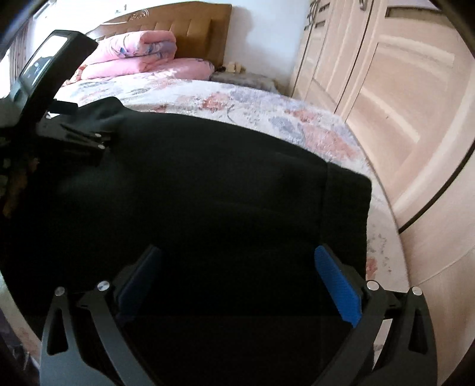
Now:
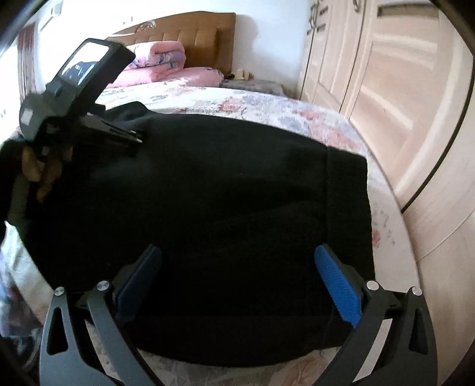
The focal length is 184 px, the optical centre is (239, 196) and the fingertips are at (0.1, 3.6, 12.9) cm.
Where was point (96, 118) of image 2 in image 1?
[55, 121]
